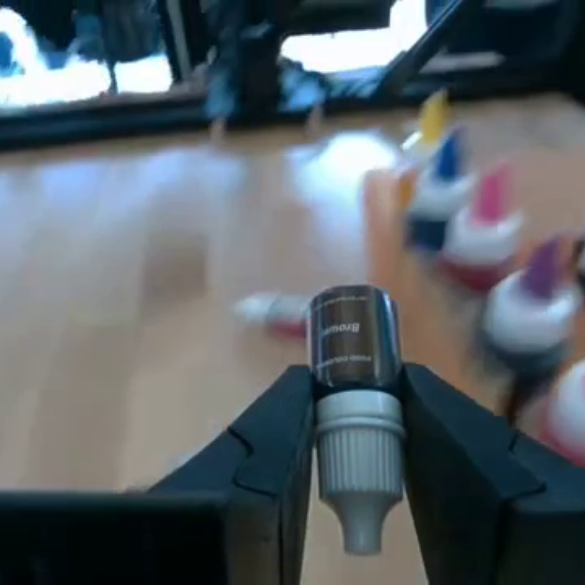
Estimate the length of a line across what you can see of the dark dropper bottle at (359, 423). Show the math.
True size ≈ 5.0 cm
Edges: (351, 287), (368, 555)
Size in the image = sqrt((368 - 351)^2 + (555 - 287)^2) = 269 px
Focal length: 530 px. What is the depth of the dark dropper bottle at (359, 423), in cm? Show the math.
Depth = focal length * true size / size in the image = 530 * 5.0 / 269 = 9.9 cm
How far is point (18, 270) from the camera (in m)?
0.387
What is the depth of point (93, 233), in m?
0.424
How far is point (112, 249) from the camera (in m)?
0.403
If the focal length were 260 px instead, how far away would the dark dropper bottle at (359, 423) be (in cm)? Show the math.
Depth = focal length * true size / size in the image = 260 * 5.0 / 269 = 4.8 cm
